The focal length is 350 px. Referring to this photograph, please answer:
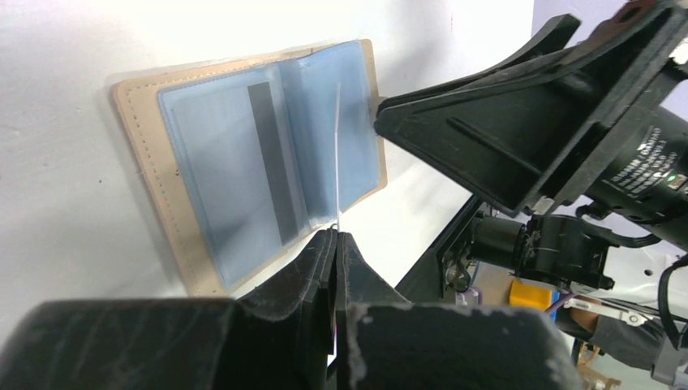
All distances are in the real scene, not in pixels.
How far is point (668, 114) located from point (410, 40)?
0.17 metres

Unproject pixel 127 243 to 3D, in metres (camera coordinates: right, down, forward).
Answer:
(-0.085, 0.017, 0.135)

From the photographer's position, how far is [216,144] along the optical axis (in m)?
0.15

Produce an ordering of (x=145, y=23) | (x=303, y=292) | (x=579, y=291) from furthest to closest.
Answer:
(x=579, y=291), (x=145, y=23), (x=303, y=292)

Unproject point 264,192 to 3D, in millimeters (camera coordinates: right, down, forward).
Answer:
(-43, -4, 179)

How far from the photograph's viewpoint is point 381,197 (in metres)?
0.28

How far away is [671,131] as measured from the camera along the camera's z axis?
0.17m

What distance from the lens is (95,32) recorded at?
114mm

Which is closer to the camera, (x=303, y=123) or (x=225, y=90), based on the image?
(x=225, y=90)

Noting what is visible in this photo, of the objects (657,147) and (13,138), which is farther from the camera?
(657,147)

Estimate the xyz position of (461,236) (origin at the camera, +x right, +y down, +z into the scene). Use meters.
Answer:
(0.136, 0.044, 0.426)

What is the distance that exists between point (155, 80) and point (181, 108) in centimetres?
1.3

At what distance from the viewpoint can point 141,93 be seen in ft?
0.42

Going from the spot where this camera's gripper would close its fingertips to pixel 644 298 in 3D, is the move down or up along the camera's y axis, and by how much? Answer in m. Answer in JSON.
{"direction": "down", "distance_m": 0.081}

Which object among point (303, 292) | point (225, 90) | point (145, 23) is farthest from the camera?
point (225, 90)

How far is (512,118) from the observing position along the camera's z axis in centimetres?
16.2

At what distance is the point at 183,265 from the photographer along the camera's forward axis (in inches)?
6.05

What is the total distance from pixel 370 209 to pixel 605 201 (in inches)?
5.78

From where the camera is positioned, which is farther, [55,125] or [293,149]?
[293,149]

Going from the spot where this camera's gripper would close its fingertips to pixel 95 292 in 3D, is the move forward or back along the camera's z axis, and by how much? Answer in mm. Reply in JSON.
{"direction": "back", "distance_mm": 20}

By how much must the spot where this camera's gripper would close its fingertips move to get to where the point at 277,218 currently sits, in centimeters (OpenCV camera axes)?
(-3.4, -0.6, 3.9)

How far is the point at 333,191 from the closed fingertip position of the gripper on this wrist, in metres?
0.07

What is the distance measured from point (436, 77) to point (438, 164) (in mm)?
172

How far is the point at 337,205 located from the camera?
224mm

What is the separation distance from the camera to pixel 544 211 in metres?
0.17

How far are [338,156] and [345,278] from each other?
0.440 ft

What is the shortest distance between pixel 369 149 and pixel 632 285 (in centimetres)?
31.1
